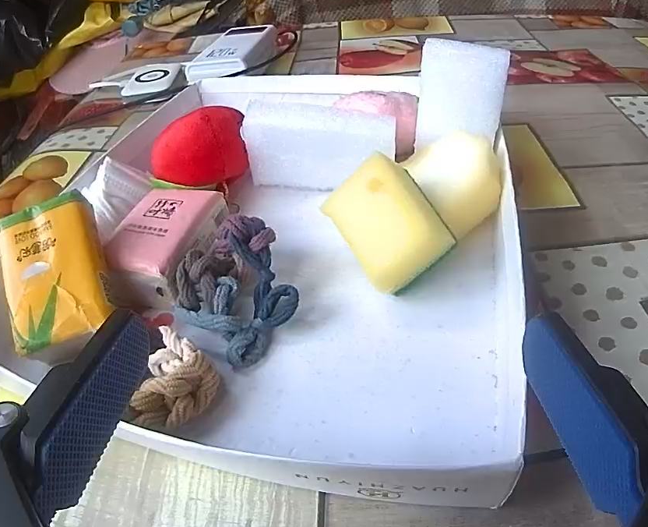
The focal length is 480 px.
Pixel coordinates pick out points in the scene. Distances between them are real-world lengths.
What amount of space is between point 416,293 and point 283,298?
63mm

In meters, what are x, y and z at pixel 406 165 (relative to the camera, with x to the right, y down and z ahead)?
(0.047, -0.055, 0.266)

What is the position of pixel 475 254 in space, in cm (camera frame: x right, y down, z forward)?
(7.9, -0.3, 24.4)

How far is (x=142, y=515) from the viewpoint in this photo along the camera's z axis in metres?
0.156

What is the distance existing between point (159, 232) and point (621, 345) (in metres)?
0.231

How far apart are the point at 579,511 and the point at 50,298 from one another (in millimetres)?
231

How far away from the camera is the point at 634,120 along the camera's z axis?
34.6cm

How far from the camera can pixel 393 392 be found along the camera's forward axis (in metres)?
0.189

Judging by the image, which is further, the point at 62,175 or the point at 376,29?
the point at 376,29

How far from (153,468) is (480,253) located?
0.615 ft

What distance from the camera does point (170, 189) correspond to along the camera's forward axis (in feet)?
0.890

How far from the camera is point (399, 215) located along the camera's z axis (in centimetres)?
21.1

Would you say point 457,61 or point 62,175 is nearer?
point 457,61

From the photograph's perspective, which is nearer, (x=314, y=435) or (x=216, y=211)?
(x=314, y=435)

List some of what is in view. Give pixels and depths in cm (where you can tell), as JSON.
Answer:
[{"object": "power bank", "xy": [237, 44], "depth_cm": 48.1}, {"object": "grey-blue rope", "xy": [237, 285]}, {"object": "paler sponge", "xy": [463, 180], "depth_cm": 23.7}, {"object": "tan rope knot", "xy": [178, 383]}, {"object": "pink pack", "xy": [167, 231], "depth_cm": 23.7}, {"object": "yellow pack", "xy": [54, 277], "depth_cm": 19.6}]

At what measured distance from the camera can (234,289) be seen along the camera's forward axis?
0.215 m

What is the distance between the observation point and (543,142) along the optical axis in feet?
1.095

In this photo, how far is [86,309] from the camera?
0.194 metres
